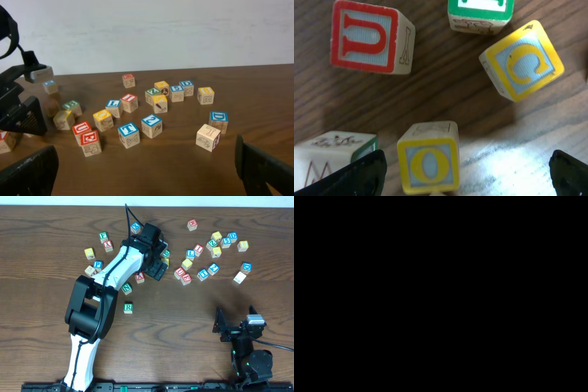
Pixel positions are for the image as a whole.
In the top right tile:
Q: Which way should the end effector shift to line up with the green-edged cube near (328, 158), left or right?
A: left
